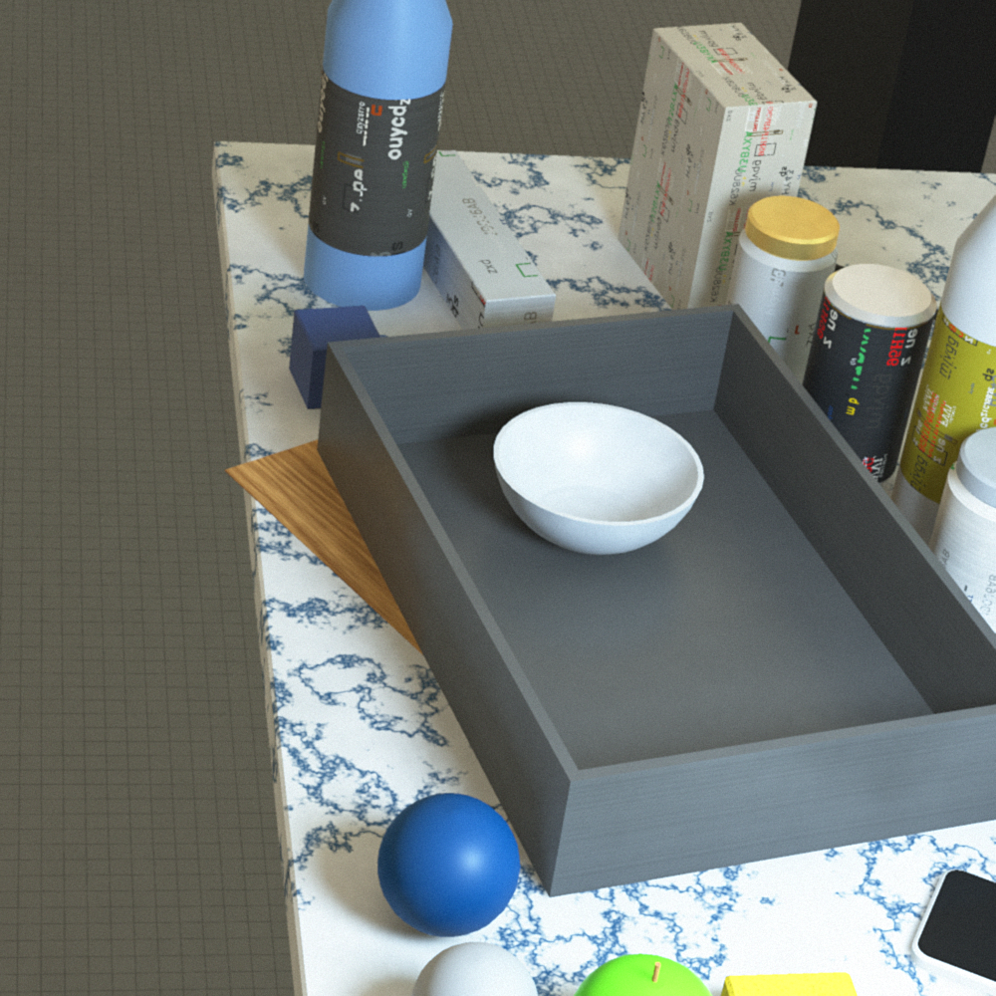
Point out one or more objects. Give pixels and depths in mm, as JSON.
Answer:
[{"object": "bowl", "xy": [596, 475], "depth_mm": 1563}, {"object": "box", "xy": [708, 155], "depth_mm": 1674}]

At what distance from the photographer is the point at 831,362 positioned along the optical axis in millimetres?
1561

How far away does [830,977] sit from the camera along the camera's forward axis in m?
1.24

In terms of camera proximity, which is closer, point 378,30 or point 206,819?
point 378,30

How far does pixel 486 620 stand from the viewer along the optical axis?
52.67 inches

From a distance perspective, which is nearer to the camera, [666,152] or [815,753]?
[815,753]

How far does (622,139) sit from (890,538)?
6.842 ft

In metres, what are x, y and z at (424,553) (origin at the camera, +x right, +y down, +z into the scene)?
(-0.038, 0.029, 1.408)

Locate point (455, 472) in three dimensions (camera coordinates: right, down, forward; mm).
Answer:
(-25, -15, 1564)

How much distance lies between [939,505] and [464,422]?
0.925ft

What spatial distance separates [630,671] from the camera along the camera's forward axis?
1434 mm

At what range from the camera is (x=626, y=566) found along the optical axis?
4.955 ft

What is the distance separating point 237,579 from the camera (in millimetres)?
2638

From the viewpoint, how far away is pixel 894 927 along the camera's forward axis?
1.30m

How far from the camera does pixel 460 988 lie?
1164mm

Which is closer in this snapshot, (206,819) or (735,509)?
(735,509)

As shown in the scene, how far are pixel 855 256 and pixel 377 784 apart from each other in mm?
658

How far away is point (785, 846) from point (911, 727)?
3.43 inches
